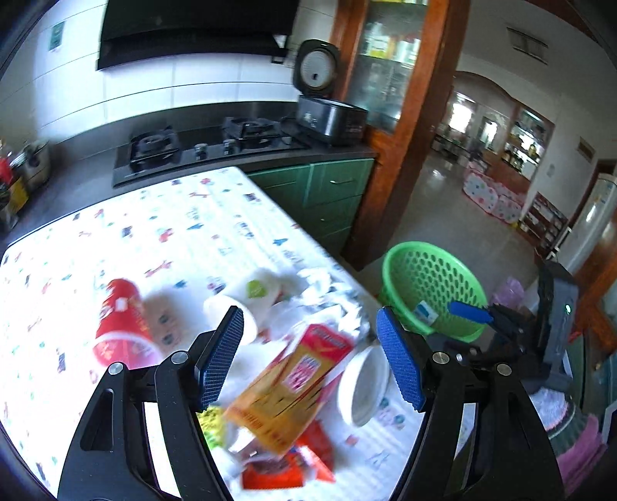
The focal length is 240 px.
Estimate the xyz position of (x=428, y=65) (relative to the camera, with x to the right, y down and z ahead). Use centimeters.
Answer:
(51.6, -80.3, 71.4)

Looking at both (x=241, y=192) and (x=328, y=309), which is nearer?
(x=328, y=309)

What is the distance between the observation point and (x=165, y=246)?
0.36 meters

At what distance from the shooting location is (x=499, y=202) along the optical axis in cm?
280.9

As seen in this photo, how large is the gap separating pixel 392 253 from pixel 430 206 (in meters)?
2.49

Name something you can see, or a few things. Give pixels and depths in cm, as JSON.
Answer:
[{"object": "table", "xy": [162, 227], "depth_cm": 39.2}]

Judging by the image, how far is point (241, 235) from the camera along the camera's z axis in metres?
0.42

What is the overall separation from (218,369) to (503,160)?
207.87 inches

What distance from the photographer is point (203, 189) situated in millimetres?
514

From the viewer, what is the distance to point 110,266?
29.9 centimetres

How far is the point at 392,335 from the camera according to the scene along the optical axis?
96 millimetres

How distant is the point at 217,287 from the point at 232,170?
0.41 m

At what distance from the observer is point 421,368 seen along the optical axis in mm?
71

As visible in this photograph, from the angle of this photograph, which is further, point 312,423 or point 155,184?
point 155,184

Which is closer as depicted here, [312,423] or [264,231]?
[312,423]

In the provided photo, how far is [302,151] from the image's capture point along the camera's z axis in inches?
33.93

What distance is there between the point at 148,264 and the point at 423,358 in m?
0.40

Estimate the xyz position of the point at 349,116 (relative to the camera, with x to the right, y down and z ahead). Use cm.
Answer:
(16.5, -55.8, 88.7)
